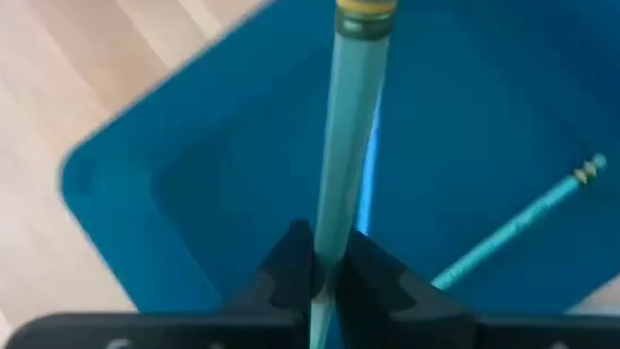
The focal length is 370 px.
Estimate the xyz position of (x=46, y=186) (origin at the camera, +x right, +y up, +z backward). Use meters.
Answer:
(-0.178, -0.008, -0.237)

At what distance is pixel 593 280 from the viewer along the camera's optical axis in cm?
21.9

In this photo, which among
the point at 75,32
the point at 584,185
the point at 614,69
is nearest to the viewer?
the point at 614,69

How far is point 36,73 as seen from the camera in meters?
0.242

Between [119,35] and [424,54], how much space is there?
0.659 feet

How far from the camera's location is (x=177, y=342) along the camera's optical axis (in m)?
0.033

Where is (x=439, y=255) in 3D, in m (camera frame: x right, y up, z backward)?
(0.077, -0.049, -0.224)

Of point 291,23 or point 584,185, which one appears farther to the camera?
point 584,185

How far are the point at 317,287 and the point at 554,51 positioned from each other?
0.674 ft

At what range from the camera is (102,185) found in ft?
0.624

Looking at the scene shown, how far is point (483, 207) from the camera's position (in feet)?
0.737

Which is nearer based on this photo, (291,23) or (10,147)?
(291,23)

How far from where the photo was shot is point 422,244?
22.5 centimetres

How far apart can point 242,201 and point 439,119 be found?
132mm

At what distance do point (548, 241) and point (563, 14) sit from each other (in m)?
0.123

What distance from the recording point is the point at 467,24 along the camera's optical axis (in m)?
0.232

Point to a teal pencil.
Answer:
(352, 125)

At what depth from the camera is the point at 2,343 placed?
9.11 inches
